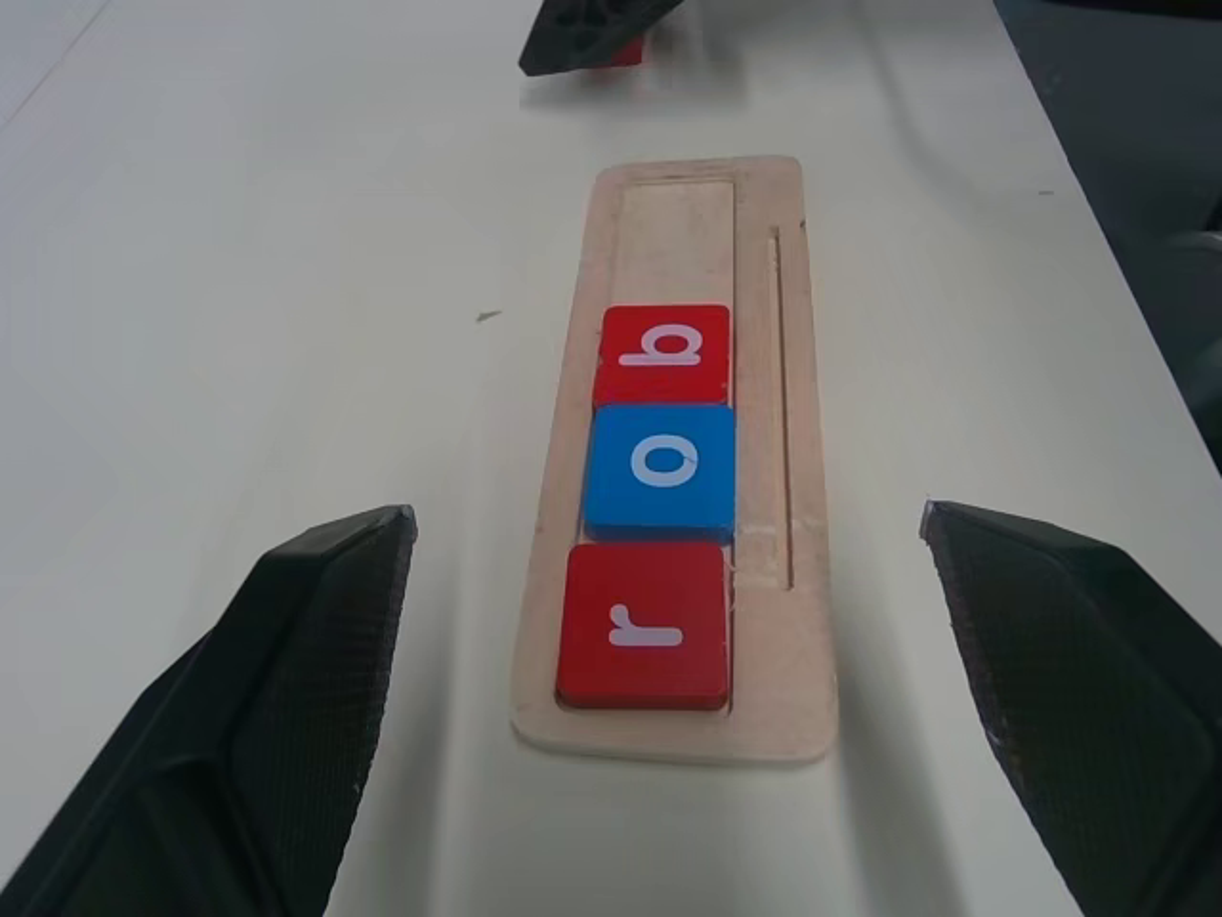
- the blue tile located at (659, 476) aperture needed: 2.7 cm.
